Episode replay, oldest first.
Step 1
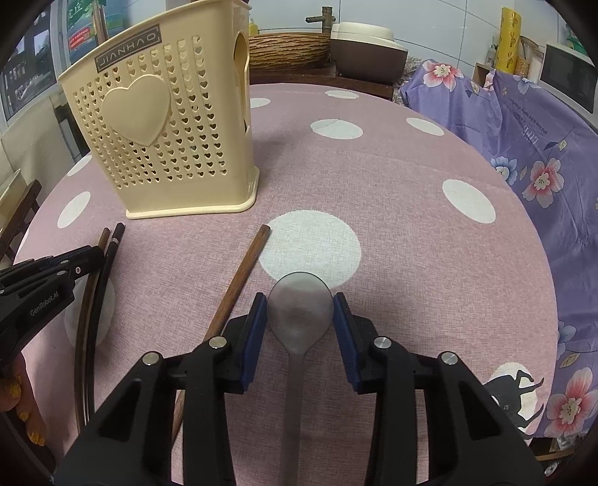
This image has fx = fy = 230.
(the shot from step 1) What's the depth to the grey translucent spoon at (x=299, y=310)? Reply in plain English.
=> That's 120 millimetres.
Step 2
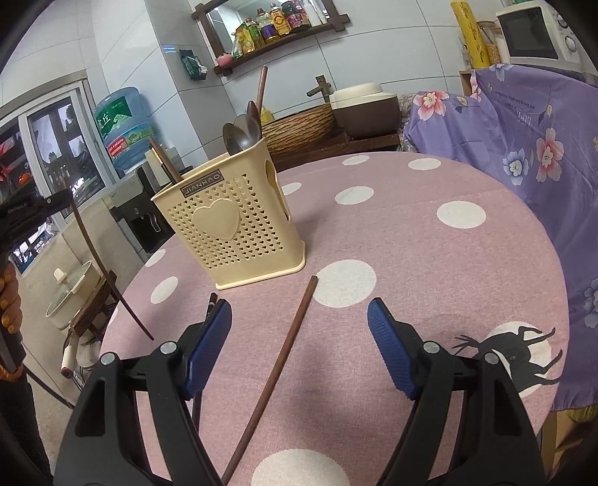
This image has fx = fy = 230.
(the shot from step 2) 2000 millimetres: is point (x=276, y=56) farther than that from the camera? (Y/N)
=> N
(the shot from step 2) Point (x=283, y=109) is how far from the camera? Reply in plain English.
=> The camera is 1108 millimetres from point (x=283, y=109).
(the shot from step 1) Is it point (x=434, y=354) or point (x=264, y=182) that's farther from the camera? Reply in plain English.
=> The more distant is point (x=264, y=182).
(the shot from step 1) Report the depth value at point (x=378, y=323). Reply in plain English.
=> It's 121 millimetres away.
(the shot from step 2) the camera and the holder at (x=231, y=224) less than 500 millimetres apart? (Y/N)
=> Y
